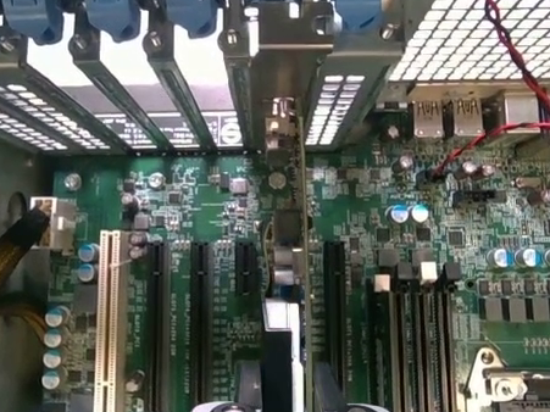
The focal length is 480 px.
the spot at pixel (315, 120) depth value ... 18.1 cm.
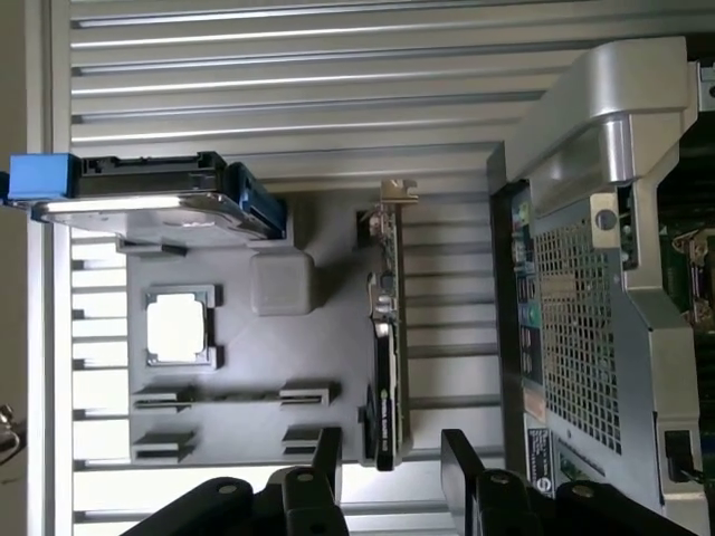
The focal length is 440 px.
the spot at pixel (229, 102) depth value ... 36.0 cm.
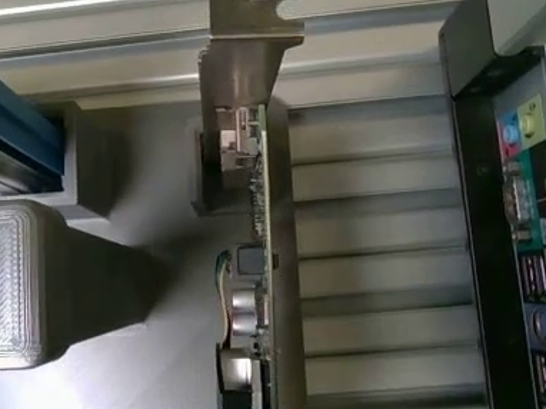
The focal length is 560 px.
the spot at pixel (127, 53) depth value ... 25.1 cm.
